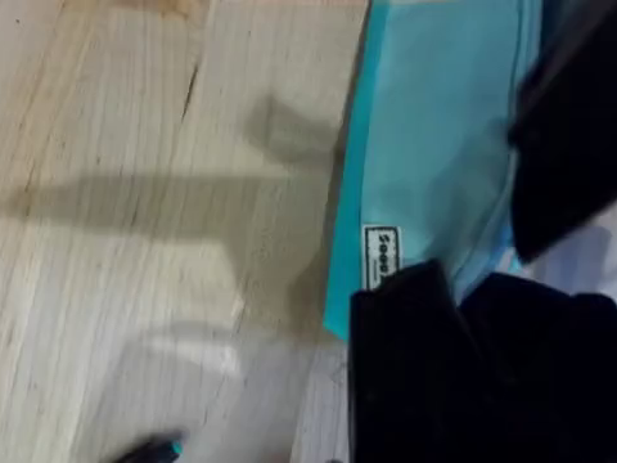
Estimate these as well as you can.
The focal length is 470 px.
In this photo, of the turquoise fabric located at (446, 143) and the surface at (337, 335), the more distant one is the surface at (337, 335).
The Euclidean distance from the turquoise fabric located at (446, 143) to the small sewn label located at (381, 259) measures 5.7 cm.
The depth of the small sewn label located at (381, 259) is 20.3 cm.
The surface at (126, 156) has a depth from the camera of 24.0 cm.
